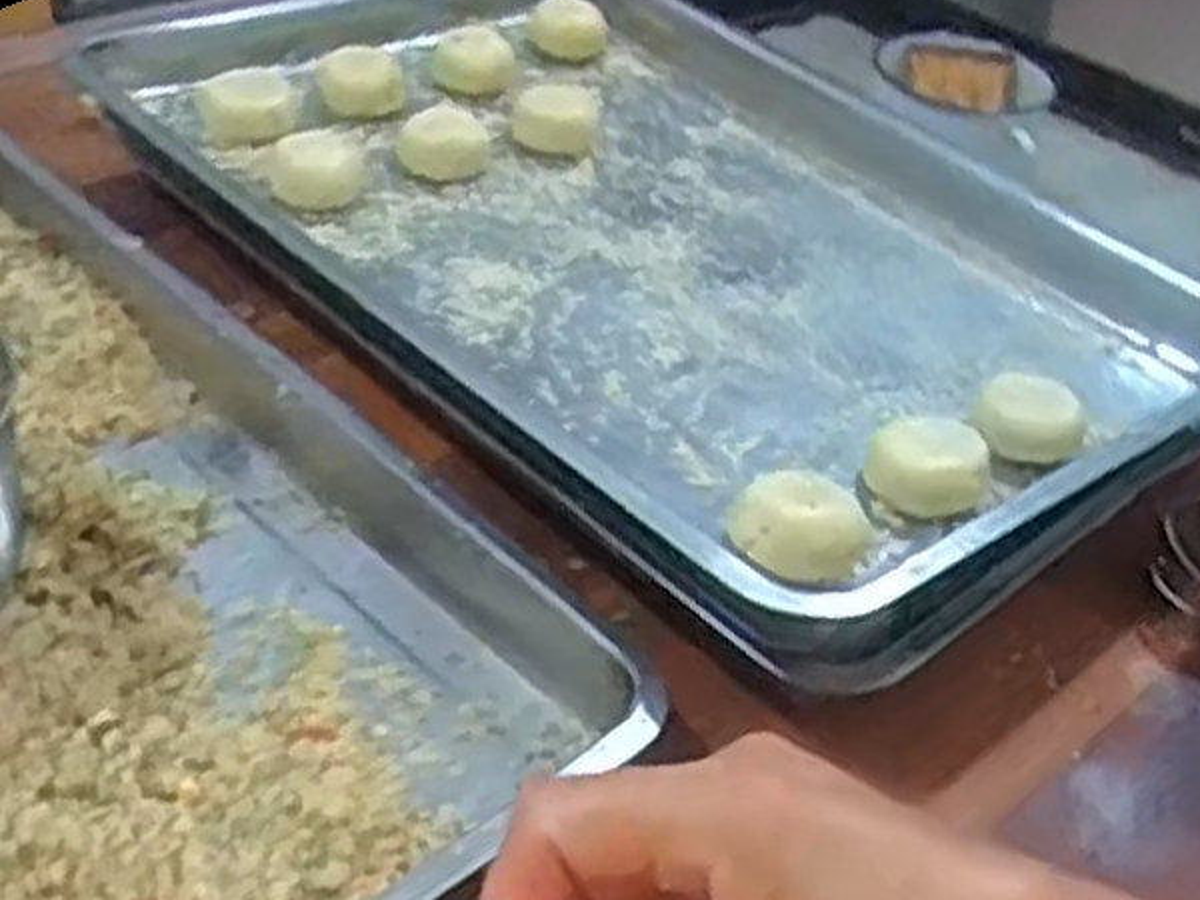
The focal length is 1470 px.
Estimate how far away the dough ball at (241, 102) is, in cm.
83.7
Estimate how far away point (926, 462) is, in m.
0.63
